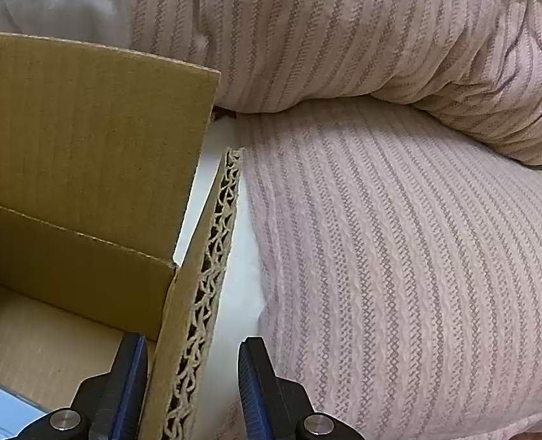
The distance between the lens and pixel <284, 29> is 22.7 cm.
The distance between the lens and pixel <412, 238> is 21.0 cm.
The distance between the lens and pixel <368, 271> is 20.1 cm.
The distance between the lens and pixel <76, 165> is 12.0 cm.
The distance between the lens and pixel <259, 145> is 30.9 cm.
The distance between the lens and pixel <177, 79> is 10.6 cm.
